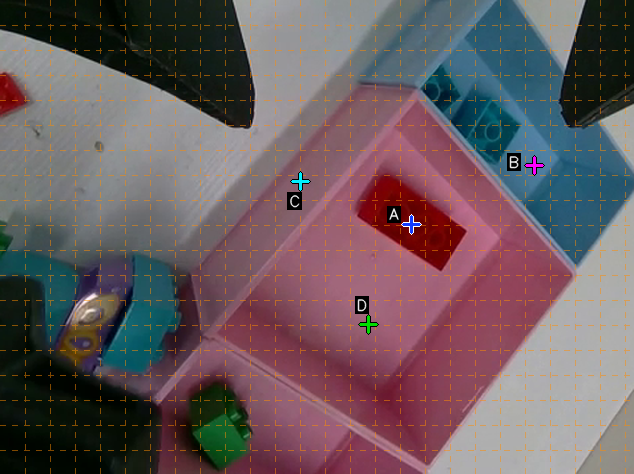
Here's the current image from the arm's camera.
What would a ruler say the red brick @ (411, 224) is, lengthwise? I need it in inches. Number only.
3
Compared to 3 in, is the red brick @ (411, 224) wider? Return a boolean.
false
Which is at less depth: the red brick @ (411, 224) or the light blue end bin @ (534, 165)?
red brick
